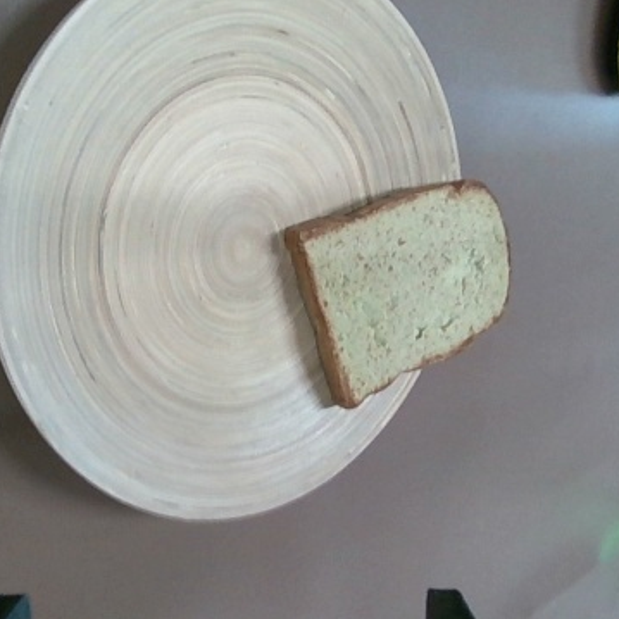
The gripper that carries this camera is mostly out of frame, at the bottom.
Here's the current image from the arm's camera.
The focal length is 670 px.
Operator: Check whether the plate located at (237, 93) sits less than 13 centimeters away from the jaw tips. True or false?
Robot: False.
Operator: Please give the horizontal and the vertical move that line up the jaws with the bread located at (404, 276). Answer in centimeters.
Robot: Right 9.0 centimeters, then up 8.7 centimeters.
Operator: How far in the gripper's pointing direction does the bread located at (404, 276) lie beyond the fingertips (centimeters)?
Robot: 25.6 centimeters.
